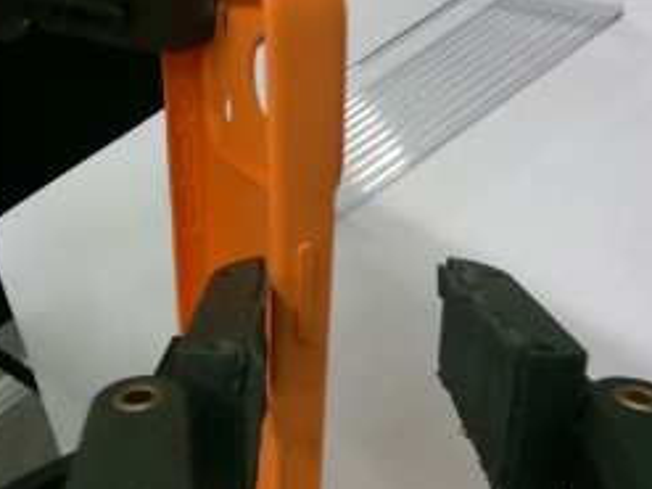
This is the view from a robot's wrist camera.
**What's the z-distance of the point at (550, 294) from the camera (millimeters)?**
236 mm.

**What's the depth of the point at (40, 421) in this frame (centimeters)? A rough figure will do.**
120 cm.

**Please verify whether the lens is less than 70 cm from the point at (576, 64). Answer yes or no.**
Yes.

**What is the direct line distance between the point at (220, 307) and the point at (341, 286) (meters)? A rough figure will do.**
0.20 m.

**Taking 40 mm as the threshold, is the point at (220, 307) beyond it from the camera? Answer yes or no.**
Yes.

